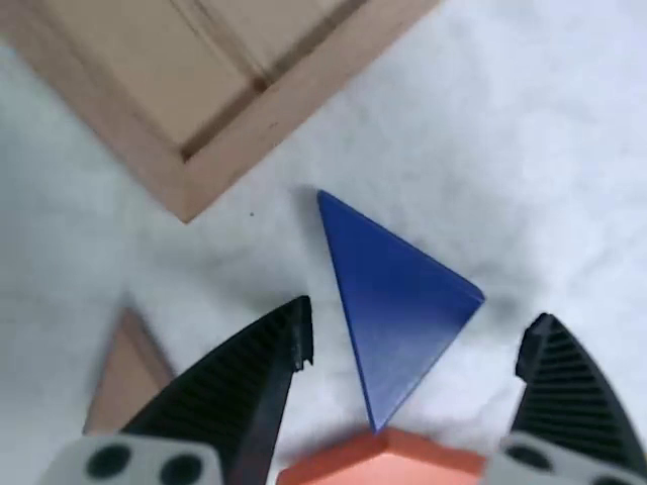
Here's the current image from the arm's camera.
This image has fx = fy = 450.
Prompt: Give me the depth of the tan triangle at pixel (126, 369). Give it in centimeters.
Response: Somewhere near 11.9 centimeters.

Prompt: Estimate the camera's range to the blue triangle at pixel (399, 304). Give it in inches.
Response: It's roughly 4.4 inches from the lens.

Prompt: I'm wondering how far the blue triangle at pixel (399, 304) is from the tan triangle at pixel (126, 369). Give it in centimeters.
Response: Around 7.2 centimeters, point to point.

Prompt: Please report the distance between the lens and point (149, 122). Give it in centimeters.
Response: 10.2 centimeters, roughly.

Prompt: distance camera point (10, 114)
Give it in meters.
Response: Looks like 0.105 meters.

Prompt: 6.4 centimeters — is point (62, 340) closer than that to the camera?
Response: No

